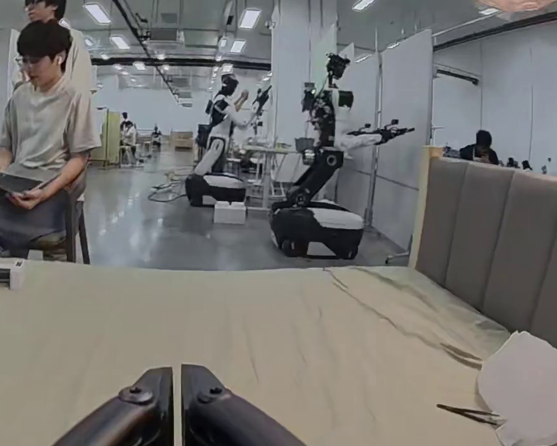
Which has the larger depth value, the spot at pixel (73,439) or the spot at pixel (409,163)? The spot at pixel (409,163)
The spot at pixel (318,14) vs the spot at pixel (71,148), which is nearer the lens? The spot at pixel (71,148)
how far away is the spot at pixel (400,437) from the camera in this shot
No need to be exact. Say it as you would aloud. Forty-four centimetres
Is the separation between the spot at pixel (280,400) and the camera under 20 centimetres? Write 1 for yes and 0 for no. 0
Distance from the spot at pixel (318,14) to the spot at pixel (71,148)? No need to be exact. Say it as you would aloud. Five hundred fifty-six centimetres
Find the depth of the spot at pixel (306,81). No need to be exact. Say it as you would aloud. Five hundred seventy-three centimetres
